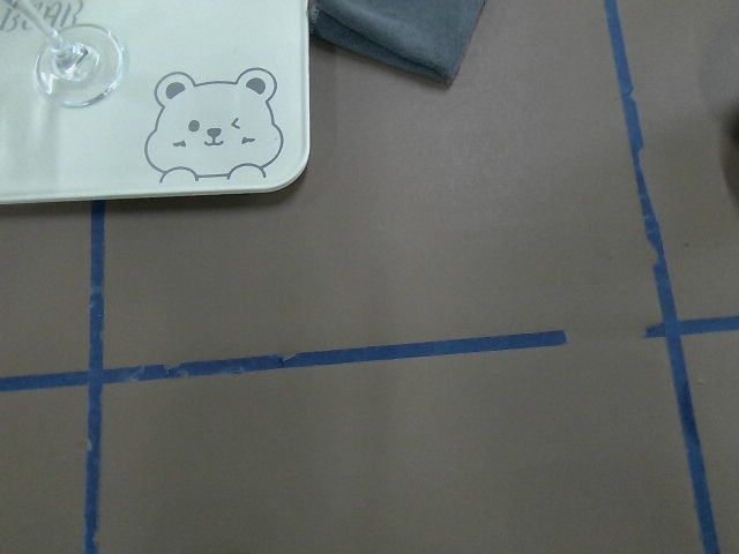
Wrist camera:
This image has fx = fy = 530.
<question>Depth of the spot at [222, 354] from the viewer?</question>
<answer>Roughly 369 mm from the viewpoint.</answer>
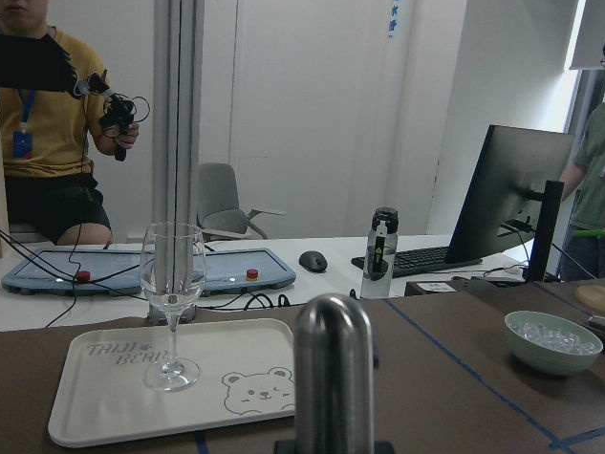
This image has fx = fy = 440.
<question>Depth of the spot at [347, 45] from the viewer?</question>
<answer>Roughly 2773 mm from the viewpoint.</answer>
